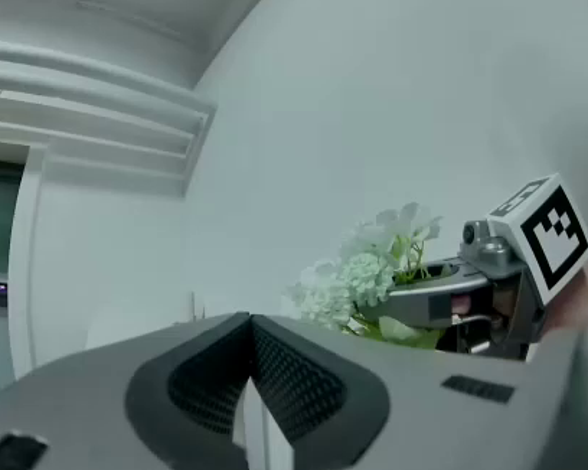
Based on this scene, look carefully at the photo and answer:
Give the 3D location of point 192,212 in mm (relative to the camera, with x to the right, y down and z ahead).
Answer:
(-632, -134, 1252)

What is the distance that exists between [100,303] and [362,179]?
1.39 m

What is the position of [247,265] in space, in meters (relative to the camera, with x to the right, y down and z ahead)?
(-0.185, 0.127, 0.856)

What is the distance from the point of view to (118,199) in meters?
1.04

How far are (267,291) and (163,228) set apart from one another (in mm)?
903

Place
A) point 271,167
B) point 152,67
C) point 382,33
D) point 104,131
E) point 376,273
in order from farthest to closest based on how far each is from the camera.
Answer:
point 152,67 → point 104,131 → point 271,167 → point 382,33 → point 376,273

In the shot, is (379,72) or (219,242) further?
(219,242)

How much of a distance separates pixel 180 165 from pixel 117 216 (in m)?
0.59

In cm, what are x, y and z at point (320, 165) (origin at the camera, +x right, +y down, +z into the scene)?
(8.4, -20.9, 64.1)

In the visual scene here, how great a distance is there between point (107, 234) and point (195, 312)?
69.6 centimetres

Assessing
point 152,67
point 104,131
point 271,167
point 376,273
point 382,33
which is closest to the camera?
point 376,273

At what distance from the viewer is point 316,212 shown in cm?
65.0

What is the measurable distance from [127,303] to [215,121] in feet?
3.96

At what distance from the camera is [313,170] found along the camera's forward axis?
0.66m

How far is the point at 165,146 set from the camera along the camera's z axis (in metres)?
1.29

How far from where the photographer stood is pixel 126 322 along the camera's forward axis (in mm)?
988

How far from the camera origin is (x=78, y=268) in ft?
2.72

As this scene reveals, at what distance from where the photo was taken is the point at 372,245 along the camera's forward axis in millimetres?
178

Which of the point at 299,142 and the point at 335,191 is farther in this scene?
the point at 299,142

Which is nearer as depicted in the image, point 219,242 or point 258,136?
point 258,136

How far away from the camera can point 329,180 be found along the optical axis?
2.034 feet

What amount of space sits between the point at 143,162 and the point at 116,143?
8.90 inches

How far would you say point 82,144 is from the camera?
867 millimetres
